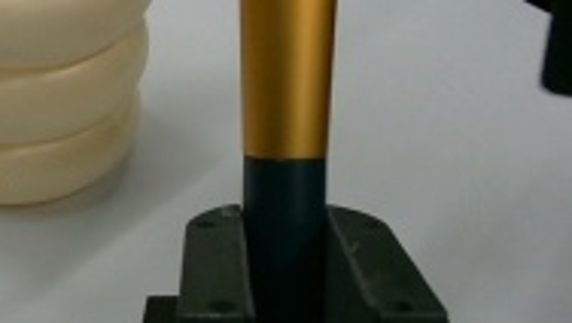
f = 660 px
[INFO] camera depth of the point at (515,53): 0.428 meters.
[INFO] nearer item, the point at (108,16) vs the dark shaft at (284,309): The dark shaft at (284,309).
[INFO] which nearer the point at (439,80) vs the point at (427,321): The point at (427,321).
